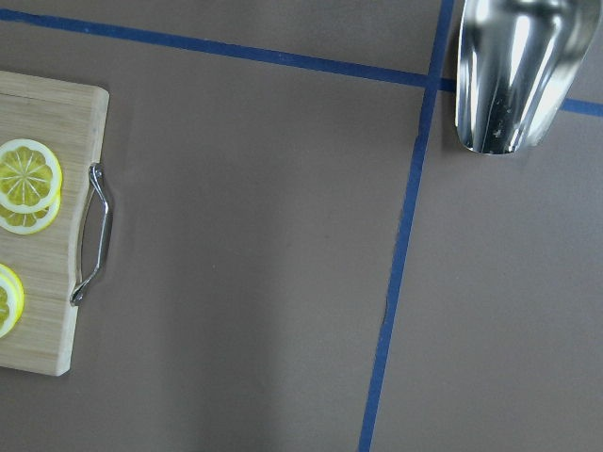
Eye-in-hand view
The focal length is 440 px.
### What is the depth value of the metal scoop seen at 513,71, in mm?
About 330 millimetres.

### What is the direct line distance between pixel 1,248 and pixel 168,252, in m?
About 0.133 metres.

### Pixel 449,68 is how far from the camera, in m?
About 0.354 metres.

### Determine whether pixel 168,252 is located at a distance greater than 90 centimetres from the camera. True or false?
False.

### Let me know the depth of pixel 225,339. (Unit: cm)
About 36.9 centimetres.

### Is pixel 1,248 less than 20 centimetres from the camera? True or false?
False.

